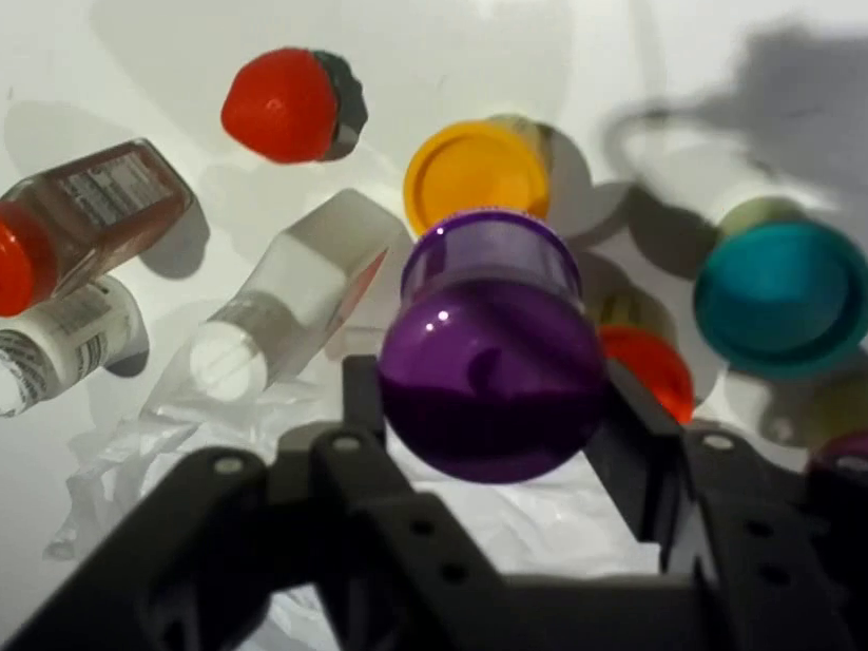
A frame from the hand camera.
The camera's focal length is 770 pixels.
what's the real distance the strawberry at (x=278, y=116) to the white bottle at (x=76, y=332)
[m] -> The segment joining the strawberry at (x=278, y=116) and the white bottle at (x=76, y=332) has a length of 0.160 metres.
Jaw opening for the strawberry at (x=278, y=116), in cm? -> Side to side, the width of the strawberry at (x=278, y=116) is about 4.5 centimetres.
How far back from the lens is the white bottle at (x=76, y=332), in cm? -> The white bottle at (x=76, y=332) is at a depth of 38.0 centimetres.
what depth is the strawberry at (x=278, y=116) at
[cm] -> From where the picture was taken, the strawberry at (x=278, y=116) is about 29.9 centimetres away.
